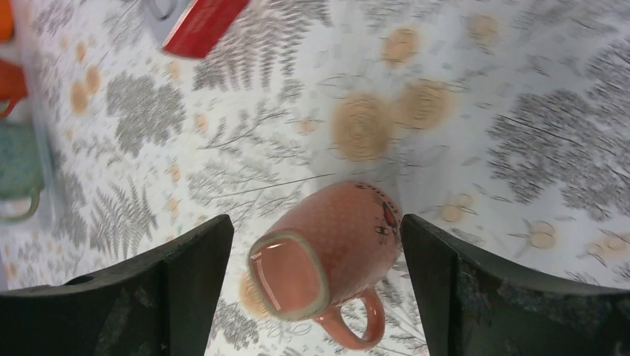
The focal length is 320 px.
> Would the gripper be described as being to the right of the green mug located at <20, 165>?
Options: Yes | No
Yes
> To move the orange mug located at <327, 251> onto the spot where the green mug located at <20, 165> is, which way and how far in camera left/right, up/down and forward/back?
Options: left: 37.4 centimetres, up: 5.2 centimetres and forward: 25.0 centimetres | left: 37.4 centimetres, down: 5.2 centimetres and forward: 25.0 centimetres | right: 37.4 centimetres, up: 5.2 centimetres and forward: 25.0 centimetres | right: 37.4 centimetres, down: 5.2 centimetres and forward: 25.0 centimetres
left: 37.4 centimetres, up: 5.2 centimetres and forward: 25.0 centimetres
